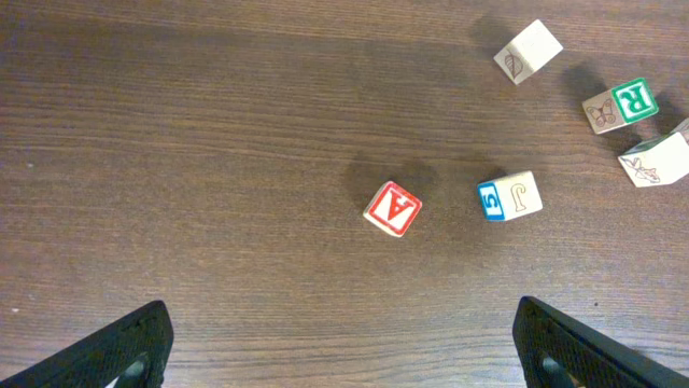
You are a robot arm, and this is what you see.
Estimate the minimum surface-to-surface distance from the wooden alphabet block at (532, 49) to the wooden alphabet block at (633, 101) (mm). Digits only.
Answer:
48
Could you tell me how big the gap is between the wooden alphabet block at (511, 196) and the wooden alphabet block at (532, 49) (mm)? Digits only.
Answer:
77
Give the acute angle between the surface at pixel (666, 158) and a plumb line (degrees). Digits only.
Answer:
87
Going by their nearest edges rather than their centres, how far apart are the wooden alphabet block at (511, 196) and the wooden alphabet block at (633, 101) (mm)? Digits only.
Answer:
84
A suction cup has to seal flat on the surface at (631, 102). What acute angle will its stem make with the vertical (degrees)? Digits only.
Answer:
3
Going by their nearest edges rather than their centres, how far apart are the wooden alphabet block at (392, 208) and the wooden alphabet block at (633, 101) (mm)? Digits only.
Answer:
169
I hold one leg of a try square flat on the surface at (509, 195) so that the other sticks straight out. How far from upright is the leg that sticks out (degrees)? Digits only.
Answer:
3
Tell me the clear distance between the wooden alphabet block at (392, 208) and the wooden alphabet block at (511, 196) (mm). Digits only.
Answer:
54
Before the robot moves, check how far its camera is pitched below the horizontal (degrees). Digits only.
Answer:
84
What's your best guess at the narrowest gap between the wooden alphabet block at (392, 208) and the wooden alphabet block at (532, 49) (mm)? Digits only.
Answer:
134
